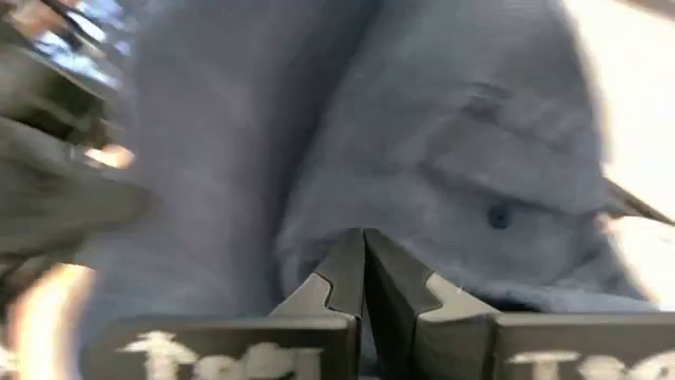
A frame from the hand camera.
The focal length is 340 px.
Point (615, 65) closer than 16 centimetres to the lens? No
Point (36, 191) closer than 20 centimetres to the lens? Yes
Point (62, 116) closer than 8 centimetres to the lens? No
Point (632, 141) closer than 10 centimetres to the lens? No
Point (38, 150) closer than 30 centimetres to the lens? Yes
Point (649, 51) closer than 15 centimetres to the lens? No
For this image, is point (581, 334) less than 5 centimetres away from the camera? Yes
